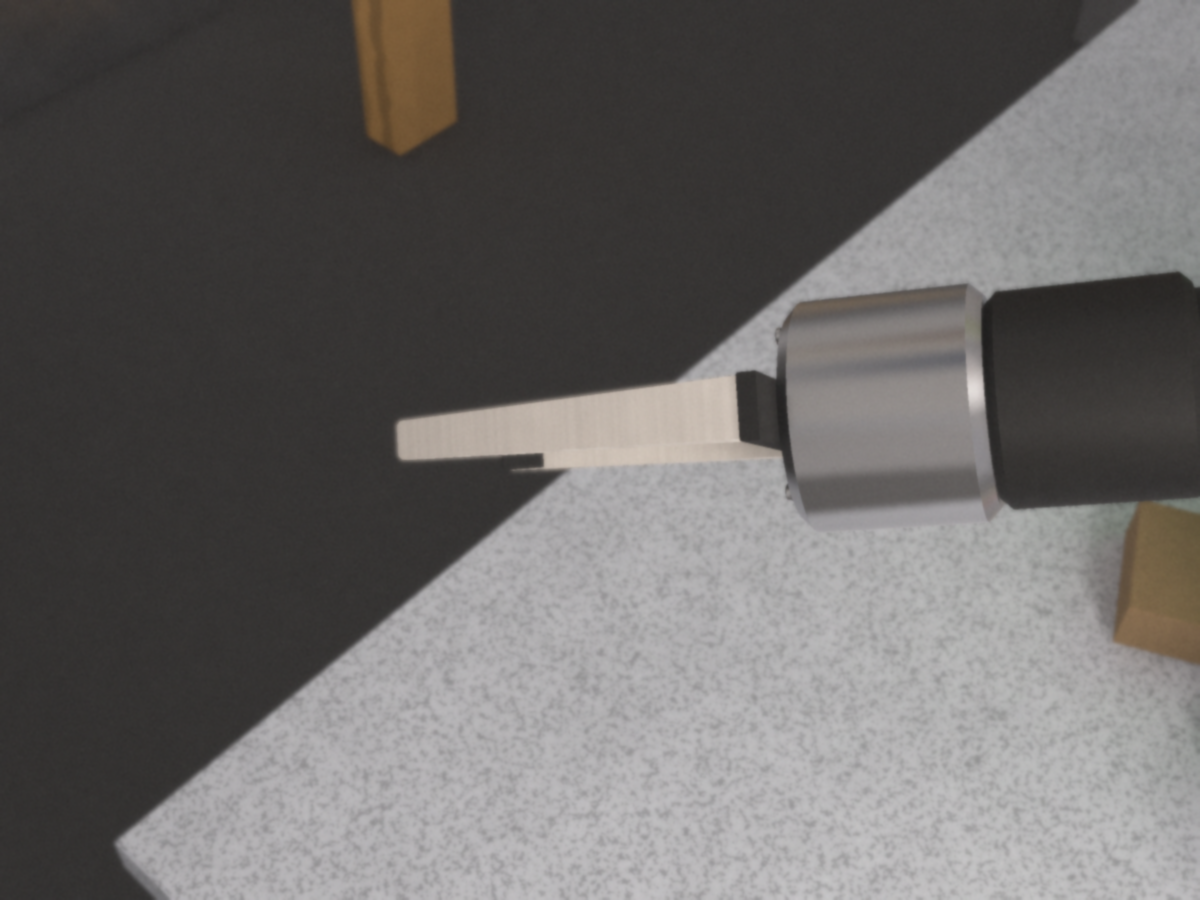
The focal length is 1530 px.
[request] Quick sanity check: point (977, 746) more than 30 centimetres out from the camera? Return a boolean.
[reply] true
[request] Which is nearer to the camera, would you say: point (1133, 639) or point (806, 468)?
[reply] point (806, 468)
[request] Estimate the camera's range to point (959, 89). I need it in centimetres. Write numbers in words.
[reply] two hundred forty-one centimetres
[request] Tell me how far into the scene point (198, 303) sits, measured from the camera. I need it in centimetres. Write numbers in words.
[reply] two hundred five centimetres
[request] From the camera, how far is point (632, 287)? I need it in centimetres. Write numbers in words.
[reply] two hundred nine centimetres
